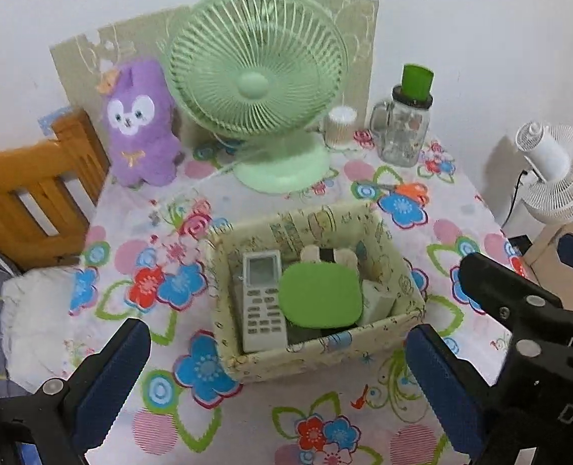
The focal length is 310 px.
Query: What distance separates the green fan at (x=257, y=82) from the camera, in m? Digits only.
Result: 0.308
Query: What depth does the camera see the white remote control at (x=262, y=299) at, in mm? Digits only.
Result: 322
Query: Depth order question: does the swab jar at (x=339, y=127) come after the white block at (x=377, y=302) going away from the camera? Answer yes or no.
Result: Yes
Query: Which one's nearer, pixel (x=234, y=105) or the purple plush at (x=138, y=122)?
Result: pixel (x=234, y=105)
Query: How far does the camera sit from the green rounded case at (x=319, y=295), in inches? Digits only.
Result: 12.7
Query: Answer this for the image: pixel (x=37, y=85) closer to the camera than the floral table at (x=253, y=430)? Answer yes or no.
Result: No
